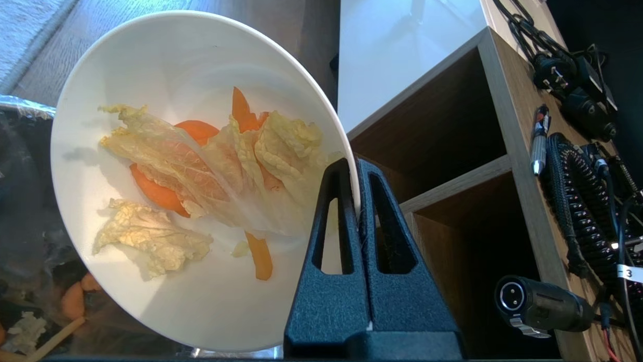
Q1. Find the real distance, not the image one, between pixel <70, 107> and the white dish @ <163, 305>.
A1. 8.6 cm

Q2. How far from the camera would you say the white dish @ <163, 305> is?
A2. 14.1 cm

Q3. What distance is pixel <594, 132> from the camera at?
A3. 43.0 cm

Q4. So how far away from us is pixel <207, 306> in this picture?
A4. 14.6 cm

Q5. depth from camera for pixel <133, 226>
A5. 14.8 cm

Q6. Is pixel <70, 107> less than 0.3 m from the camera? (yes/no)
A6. Yes

